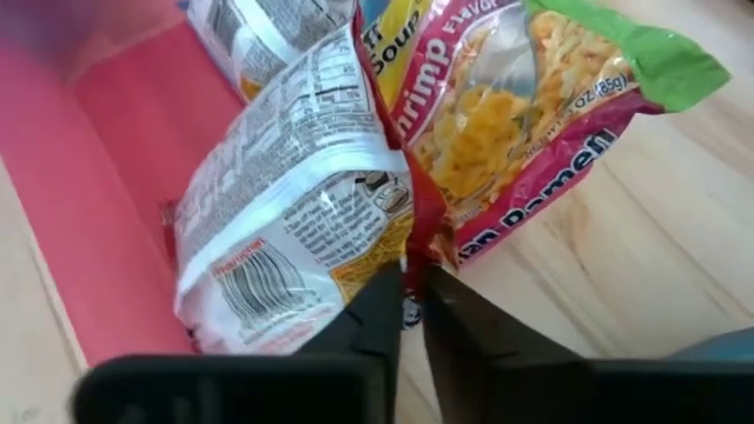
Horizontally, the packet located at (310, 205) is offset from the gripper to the left.
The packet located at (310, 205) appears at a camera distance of 10.3 cm.
